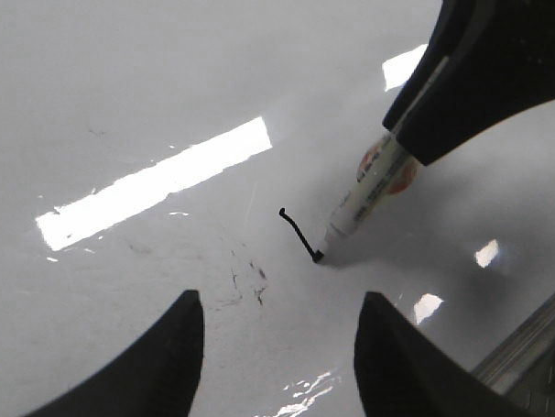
Q1. How far into the scene is pixel (275, 130), counting from the camera, in cm? A rough figure will do. Digits only.
A1. 29

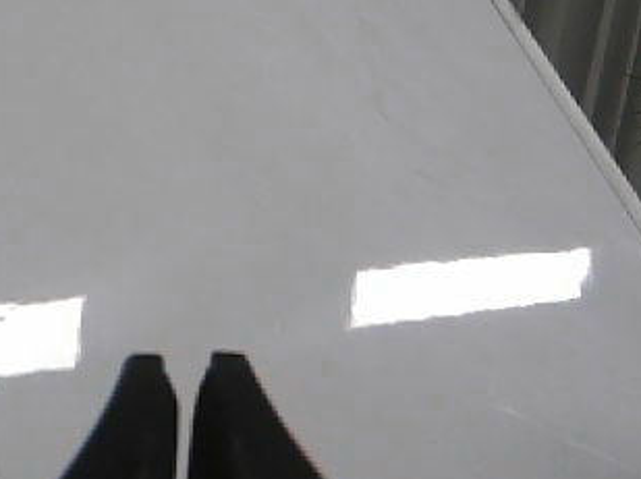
Q2. How far into the scene is pixel (405, 351), counting from the camera, in cm? A rough figure will do. Digits only.
A2. 50

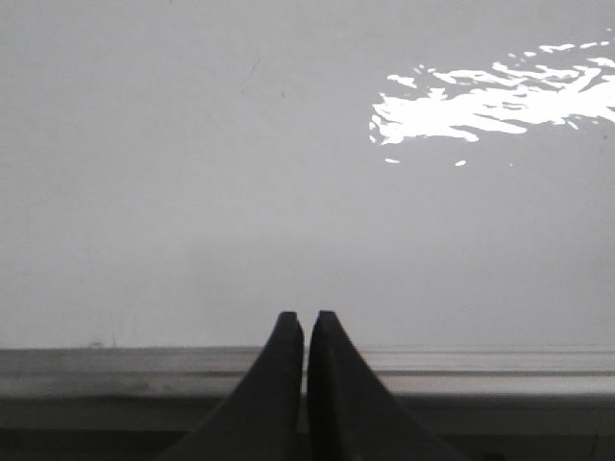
Q3. How far into the scene is pixel (290, 74), counting from the camera, in cm? A rough figure will do. Digits only.
A3. 23

